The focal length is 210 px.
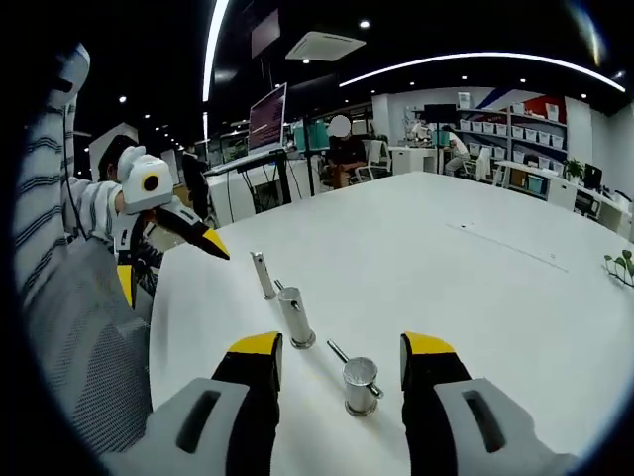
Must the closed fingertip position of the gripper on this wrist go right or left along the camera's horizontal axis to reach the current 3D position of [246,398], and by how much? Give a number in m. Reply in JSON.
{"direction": "left", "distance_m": 0.033}

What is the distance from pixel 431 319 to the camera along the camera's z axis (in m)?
0.199

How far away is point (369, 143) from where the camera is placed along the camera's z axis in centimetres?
315.6

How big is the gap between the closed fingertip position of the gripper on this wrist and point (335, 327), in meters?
0.090

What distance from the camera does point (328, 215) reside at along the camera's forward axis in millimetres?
515

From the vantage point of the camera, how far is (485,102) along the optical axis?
9.994 feet

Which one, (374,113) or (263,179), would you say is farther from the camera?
(374,113)

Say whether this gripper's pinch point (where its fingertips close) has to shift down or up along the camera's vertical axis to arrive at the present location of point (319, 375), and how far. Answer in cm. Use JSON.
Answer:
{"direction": "down", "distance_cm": 5.7}

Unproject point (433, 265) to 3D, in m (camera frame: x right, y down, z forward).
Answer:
(0.152, 0.034, 0.285)

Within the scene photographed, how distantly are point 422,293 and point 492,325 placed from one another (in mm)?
101

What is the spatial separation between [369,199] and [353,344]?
0.480 metres

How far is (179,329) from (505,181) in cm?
503.9

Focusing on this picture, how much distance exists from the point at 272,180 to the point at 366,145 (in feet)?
6.066

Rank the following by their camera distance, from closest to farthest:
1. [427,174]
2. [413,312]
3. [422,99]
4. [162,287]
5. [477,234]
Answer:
[413,312] < [162,287] < [477,234] < [427,174] < [422,99]

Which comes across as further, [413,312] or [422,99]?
[422,99]

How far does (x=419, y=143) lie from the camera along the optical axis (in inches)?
147.37

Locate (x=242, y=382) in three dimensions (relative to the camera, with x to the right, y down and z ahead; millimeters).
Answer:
(-34, 54, 62)

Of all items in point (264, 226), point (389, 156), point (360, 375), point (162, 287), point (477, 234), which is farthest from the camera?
point (389, 156)

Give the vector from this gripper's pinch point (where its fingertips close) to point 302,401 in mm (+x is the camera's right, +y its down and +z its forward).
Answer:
(-28, 71, 12)

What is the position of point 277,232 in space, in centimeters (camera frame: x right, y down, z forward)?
(-11.9, -2.2, 46.0)

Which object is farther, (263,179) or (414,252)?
(263,179)

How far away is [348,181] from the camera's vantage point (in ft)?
7.502

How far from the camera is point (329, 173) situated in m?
2.218

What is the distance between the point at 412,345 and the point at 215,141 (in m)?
5.769

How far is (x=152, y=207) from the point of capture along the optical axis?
204mm

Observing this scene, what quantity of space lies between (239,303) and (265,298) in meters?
0.039

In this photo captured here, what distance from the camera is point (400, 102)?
4703 mm
